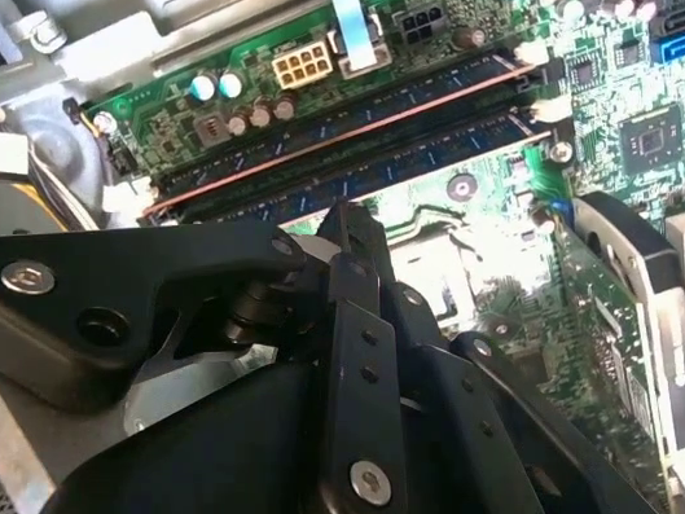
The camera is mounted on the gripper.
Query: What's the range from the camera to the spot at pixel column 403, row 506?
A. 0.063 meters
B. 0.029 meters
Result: A.
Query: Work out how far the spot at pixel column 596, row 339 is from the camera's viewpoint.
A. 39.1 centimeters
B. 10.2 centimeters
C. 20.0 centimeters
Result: C.
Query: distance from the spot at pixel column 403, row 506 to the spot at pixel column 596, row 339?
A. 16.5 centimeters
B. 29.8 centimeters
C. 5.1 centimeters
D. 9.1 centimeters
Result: A.
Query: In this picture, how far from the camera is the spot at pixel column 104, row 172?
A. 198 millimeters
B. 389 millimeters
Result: A.
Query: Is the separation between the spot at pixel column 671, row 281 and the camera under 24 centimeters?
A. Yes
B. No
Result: A.
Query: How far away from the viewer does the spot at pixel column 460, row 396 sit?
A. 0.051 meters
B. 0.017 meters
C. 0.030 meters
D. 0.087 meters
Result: D.
